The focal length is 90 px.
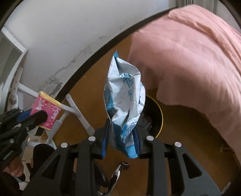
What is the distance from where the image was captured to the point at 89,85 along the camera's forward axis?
0.835m

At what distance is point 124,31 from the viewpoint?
35.95 inches

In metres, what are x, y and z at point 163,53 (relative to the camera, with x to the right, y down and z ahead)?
(0.133, -0.144, 0.247)

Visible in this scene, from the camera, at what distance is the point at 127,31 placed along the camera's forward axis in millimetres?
932

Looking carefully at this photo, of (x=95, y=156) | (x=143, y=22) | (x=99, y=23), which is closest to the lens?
(x=95, y=156)

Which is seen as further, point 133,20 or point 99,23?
point 133,20

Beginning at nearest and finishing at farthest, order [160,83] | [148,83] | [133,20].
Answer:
[160,83] < [148,83] < [133,20]

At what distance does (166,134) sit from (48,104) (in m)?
0.635

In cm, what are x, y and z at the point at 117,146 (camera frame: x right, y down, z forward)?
(-0.4, 5.9, 10.4)

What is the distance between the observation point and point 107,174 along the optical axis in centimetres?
51.7

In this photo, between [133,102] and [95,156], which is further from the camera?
[133,102]

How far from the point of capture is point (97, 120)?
69.0 centimetres

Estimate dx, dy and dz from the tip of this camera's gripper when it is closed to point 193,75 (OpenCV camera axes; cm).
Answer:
(20.6, -10.3, 6.7)

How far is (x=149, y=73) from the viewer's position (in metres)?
0.319

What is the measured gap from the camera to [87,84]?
852 millimetres

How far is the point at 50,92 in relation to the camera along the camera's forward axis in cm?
72.1

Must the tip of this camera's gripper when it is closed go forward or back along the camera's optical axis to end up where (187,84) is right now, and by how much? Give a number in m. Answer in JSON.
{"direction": "forward", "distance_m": 0.096}

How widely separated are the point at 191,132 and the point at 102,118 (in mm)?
674

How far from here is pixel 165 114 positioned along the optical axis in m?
0.580

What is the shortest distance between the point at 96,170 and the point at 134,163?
0.280 metres

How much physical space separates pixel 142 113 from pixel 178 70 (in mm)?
396

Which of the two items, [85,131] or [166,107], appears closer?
[166,107]

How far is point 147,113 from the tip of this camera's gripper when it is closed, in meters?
0.482

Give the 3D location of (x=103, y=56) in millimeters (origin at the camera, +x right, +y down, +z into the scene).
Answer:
(-203, -470, 943)

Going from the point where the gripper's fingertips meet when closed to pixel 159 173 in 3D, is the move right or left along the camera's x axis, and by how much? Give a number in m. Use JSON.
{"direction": "right", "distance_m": 0.023}

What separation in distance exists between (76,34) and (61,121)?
2.454 feet

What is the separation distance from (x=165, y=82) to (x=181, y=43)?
181mm
